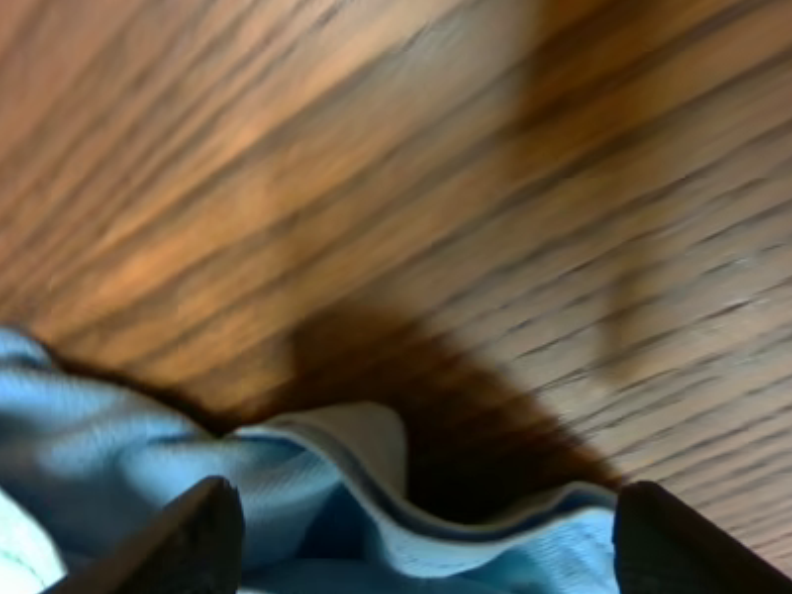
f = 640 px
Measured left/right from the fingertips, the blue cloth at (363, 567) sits 11 mm left.
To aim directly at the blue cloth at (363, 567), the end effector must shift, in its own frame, down.
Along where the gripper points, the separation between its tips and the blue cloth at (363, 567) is 13 mm.
